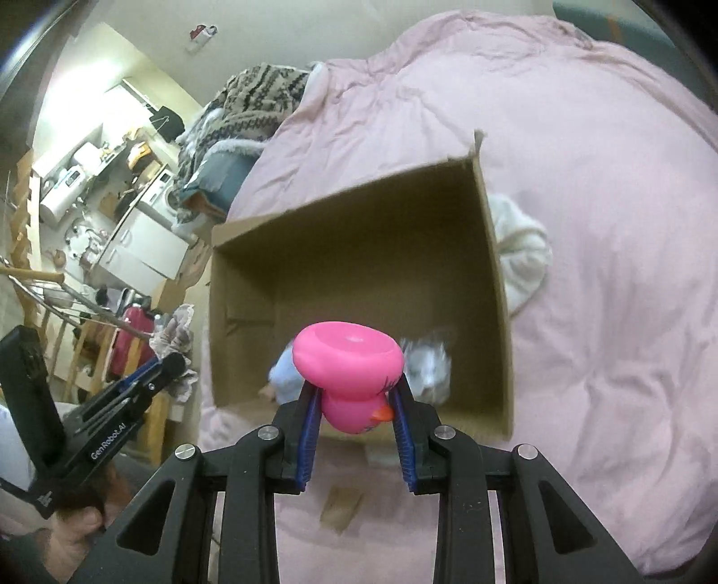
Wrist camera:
Prompt: From the camera, how far is the small cardboard scrap at 342,509? Round it.
Response: About 22 centimeters

Prompt: Depth reading at the pink rubber duck at 347,360? Round it.
Response: About 10 centimeters

Prompt: the camera and the spot at pixel 377,371 more than 5 centimeters apart? (Y/N)
Response: Y

Prompt: Camera distance of the spot at pixel 275,81? Round it.
Response: About 68 centimeters

